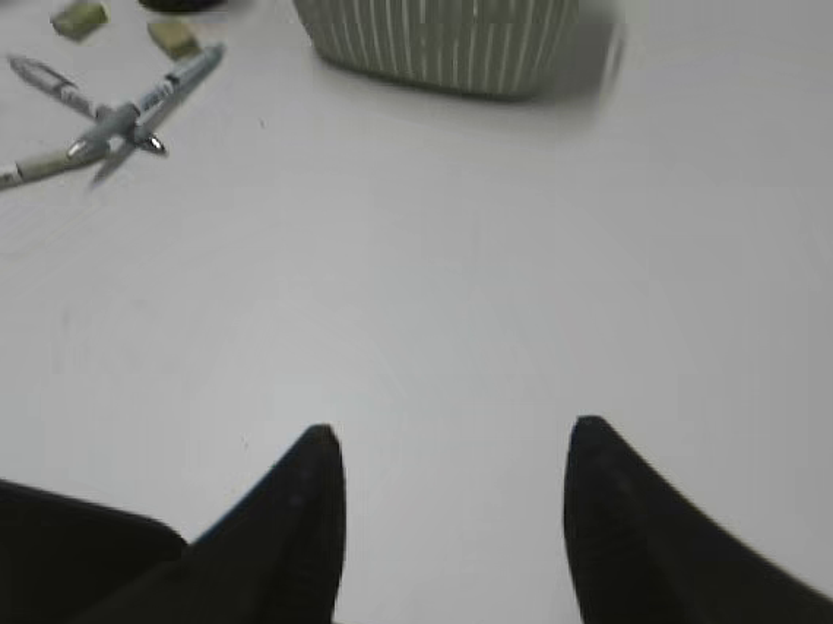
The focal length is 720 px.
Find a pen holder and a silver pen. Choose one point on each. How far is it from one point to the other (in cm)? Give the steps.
Pen holder: at (480, 47), depth ≈ 46.6 cm
Silver pen: at (38, 73), depth ≈ 49.3 cm
Gap in the image plane ≈ 30.0 cm
Depth gap = 49.3 − 46.6 = 2.7 cm
Total distance = √(gap in the image plane² + depth gap²) = √(30.0² + 2.7²) = 30.1 cm
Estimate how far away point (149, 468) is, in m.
0.358
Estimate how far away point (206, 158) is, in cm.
47.0
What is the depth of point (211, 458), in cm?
36.2
